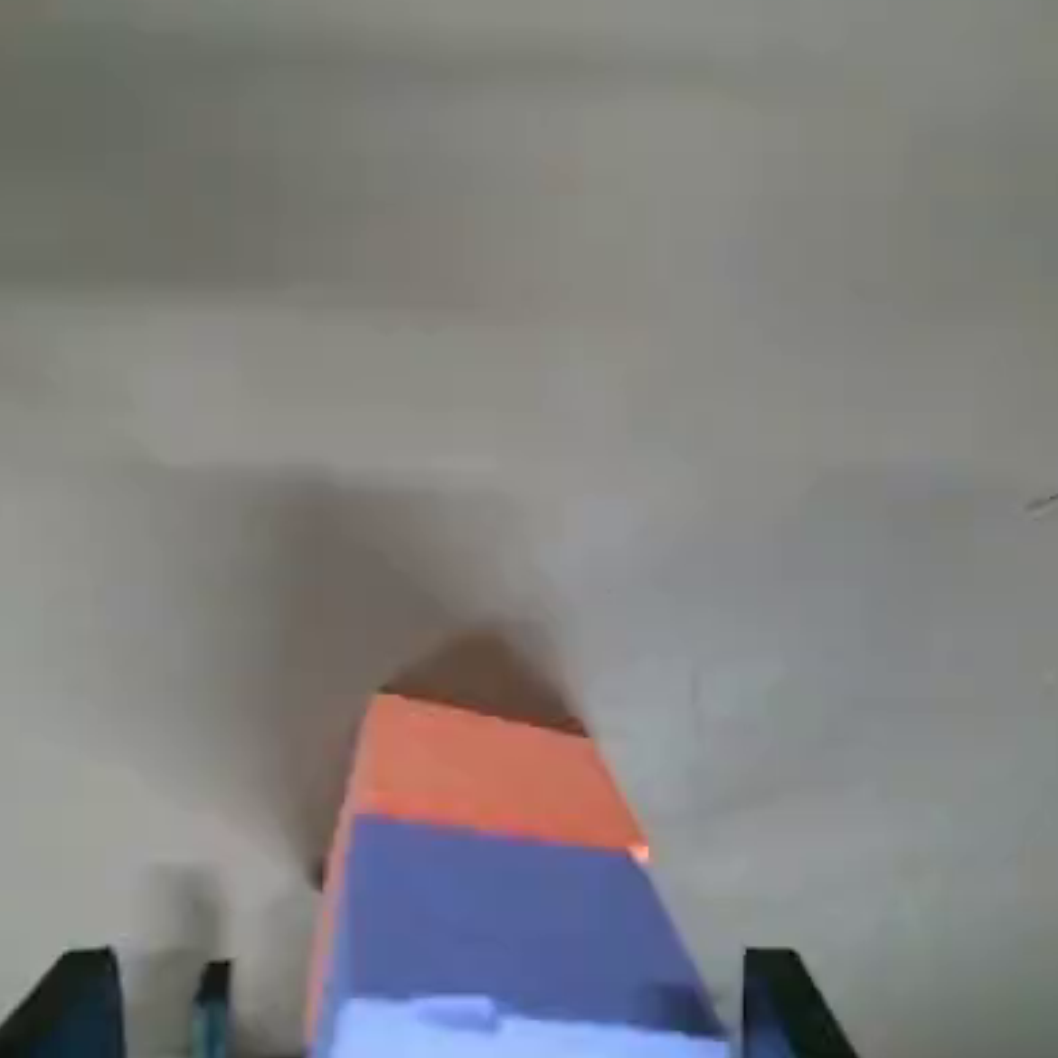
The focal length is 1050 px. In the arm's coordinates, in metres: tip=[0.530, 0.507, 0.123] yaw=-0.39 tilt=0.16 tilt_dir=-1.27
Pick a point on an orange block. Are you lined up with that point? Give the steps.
Orange block: pixel (432, 763)
Spot straight below the gripper: (441, 949)
Gap right in the picture ~ 0.002 m
Gap up in the picture ~ -0.001 m
Picture right, in the arm's axes = (cos(yaw), sin(yaw)) = (cos(-0.39), sin(-0.39)) = (0.925, -0.380)
Picture up, in the arm's axes = (-sin(yaw), cos(yaw)) = (0.380, 0.925)
Move = gap right * picture right + gap up * picture up = 0.002 * (0.925, -0.380) + (-0.001) * (0.380, 0.925) = (0.001, -0.002) m
New position = tip + move = (0.530, 0.507) + (0.001, -0.002) = (0.531, 0.505) m
Distance to move = sqrt(0.001**2 + (-0.002)**2) = 0.002 m
Lined up (within 0.02 m)? 0.002 < 0.02, so yes
